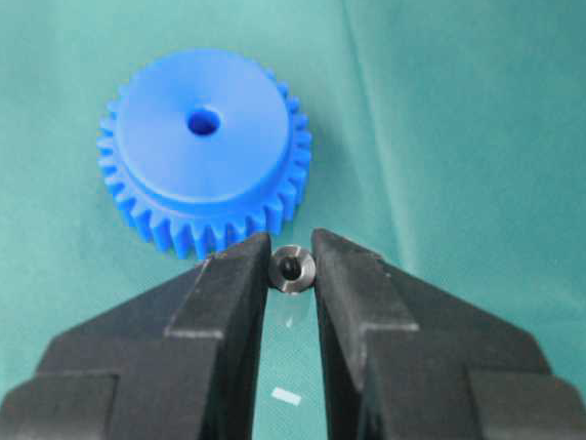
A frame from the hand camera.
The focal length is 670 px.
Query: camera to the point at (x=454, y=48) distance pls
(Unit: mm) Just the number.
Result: 337
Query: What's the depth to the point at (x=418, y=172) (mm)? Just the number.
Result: 312
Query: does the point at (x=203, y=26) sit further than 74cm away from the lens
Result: No.
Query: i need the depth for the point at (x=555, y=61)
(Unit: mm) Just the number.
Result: 332
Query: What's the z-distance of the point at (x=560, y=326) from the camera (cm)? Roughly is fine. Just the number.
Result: 28
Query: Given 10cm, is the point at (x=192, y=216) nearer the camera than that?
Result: No.
